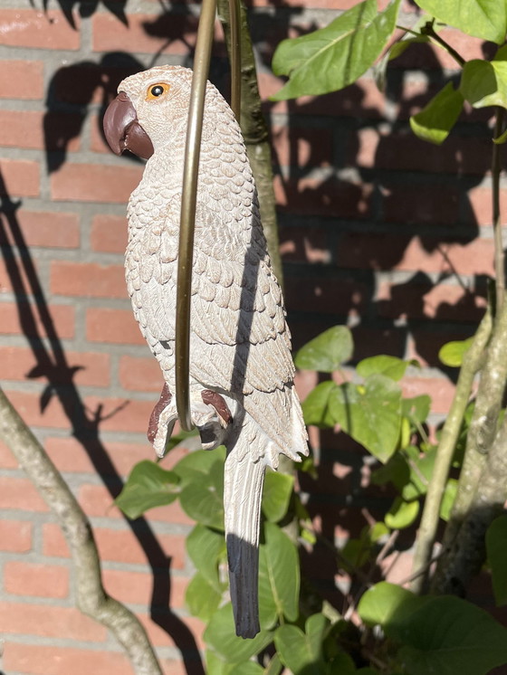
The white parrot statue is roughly 4.3 inches across.
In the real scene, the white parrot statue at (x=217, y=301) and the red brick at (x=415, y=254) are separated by 23.7 inches, point to point.
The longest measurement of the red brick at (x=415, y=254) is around 7.7 inches.
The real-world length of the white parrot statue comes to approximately 16.8 inches.
